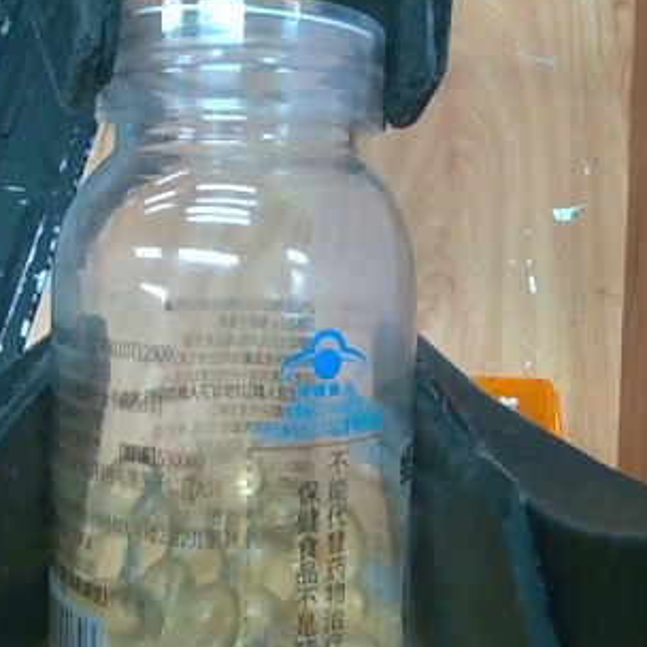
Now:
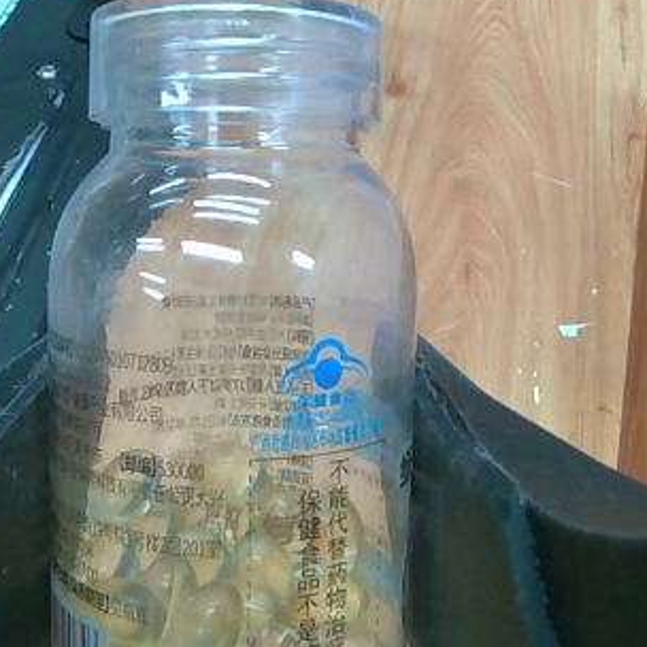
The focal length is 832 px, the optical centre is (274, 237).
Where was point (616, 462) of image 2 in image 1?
[620, 346]
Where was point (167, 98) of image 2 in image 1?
moved
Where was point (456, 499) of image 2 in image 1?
on the gripper
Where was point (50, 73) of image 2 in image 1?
out of view
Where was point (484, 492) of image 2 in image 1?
on the gripper
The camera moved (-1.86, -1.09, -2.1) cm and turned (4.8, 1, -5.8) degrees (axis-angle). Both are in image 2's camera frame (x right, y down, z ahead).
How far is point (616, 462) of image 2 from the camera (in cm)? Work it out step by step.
In image 1: (620, 346)
Lens distortion: small
Without the rotation = (620, 346) rotated by (-4.8, -1, 5.8) degrees = (592, 451)
Disparity in x = 592 - 616 = -24 px
Pixels from centre = 592 - 274 = 318 px
Depth = (focal length × move right - pixels from centre × move ahead) / disparity = (832 × (-1.86) - 318 × (-2.1)) / (-24) = (-1547.52 - (-667.8)) / (-24) = -879.72 / (-24) = 36.7 cm
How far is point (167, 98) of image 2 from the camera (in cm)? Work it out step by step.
In image 1: it moved, so can't triangulate
Depth by eye ≈ 9.5 cm
